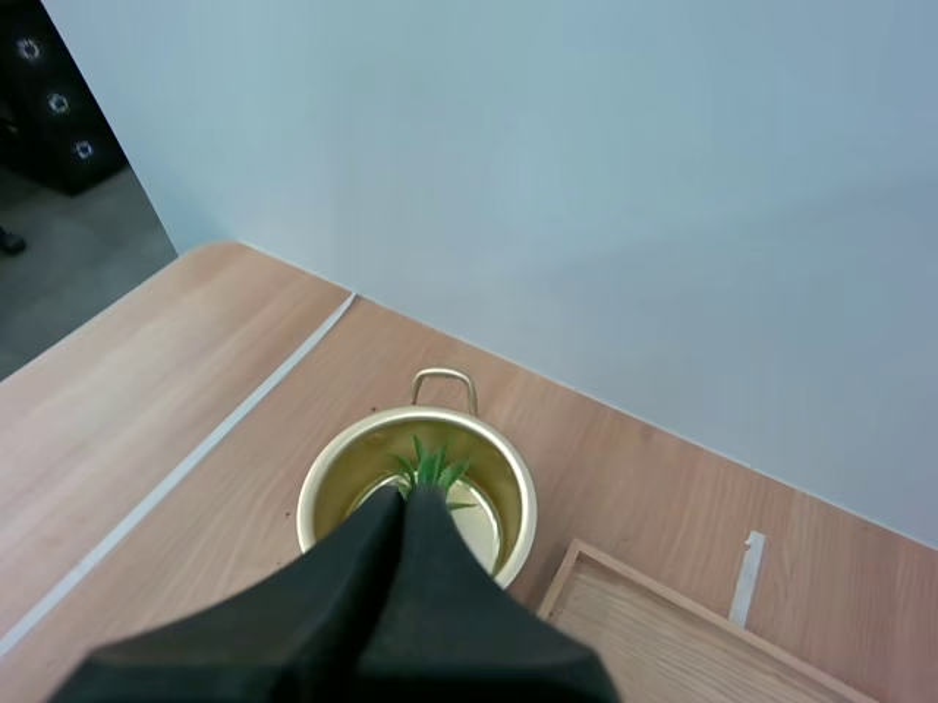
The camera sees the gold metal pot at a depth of 44.8 cm.
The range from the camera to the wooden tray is 39.7 cm.
